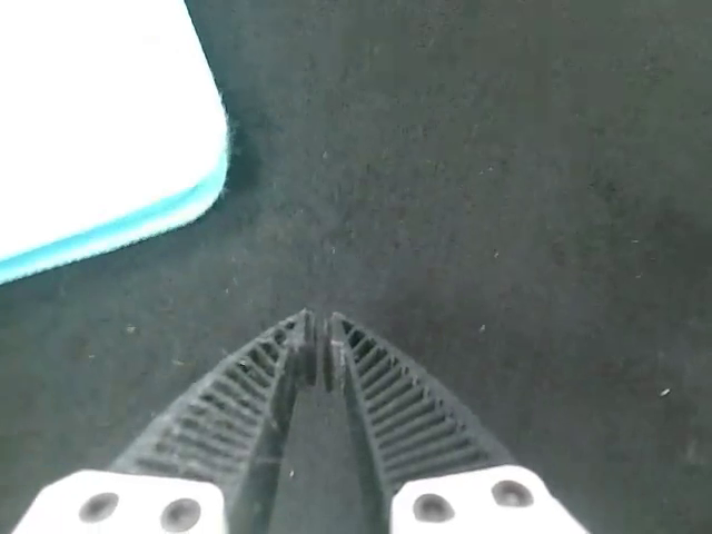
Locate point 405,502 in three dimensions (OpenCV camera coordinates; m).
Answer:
(0.006, 0.035, 0.075)

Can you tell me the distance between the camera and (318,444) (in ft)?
0.576

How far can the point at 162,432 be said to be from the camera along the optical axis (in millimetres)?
90

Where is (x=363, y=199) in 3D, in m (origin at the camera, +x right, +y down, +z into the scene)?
(-0.001, -0.026, 0.190)

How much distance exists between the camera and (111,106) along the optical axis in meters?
0.196

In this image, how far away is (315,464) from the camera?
0.175 metres

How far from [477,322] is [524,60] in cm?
10.9

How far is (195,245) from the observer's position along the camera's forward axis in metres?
0.185

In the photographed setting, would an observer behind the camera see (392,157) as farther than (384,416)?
Yes

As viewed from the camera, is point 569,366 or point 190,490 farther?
point 569,366

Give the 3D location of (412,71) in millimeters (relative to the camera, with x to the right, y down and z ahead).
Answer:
(19, -79, 202)

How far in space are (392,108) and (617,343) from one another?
123 mm

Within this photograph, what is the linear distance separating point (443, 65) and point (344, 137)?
0.168 feet

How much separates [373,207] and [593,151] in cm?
9.0

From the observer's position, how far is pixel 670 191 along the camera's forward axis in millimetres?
197

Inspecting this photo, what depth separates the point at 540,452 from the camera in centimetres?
17.8

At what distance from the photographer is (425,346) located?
0.592 feet

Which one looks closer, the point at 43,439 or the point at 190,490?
the point at 190,490

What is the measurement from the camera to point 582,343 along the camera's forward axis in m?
0.183

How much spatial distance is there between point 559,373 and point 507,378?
19 millimetres

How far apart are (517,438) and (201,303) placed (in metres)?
0.122
